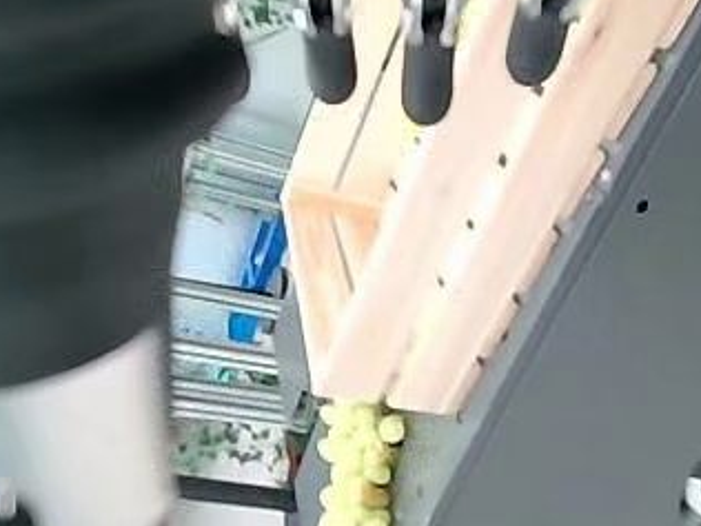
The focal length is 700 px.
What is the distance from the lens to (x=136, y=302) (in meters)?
0.082

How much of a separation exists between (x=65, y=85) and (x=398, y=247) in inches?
19.34

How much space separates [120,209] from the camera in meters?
0.073

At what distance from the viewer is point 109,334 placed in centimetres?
8.1

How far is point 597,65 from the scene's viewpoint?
485mm

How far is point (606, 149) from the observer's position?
52.1 centimetres

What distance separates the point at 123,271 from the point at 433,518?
66.9cm

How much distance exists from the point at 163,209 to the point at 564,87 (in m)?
0.459

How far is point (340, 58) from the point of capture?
0.208 meters

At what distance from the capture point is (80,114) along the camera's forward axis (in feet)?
0.211

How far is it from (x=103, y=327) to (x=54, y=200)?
0.060ft

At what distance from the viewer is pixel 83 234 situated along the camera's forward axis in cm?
7.2

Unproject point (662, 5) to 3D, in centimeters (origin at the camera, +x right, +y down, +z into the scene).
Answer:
(20.7, -17.1, 47.4)

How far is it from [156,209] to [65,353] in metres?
0.020

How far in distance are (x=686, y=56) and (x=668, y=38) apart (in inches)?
0.69

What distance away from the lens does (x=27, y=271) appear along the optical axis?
2.80 inches

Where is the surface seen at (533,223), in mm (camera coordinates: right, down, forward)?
(140, -31, 542)

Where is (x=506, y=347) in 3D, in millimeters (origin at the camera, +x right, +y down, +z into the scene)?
(132, 71, 597)
